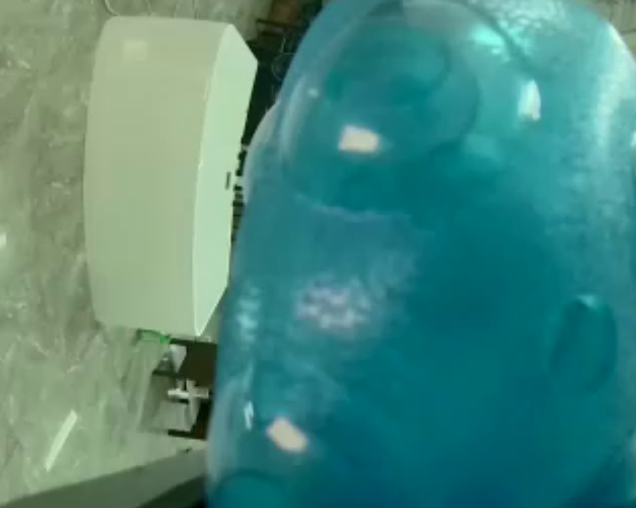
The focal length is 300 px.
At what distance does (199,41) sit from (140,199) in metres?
0.77

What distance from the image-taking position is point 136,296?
4.561ft

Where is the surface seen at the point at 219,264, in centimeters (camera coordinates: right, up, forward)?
(-71.1, -6.6, 228.9)

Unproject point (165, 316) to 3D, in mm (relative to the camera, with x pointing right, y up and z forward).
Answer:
(-818, -310, 1620)

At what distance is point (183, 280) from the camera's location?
5.802 ft

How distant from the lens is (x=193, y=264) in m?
1.89

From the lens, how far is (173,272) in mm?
1678

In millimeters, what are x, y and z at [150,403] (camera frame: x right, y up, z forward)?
(-1563, -1270, 2569)

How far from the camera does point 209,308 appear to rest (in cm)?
215.8

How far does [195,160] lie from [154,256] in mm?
488

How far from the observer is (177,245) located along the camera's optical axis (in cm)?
169.4

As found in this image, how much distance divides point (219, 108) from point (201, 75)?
0.23 meters

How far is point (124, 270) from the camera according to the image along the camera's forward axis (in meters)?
1.33

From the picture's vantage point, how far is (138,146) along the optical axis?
145.0 cm

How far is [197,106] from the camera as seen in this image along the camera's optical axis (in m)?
1.42
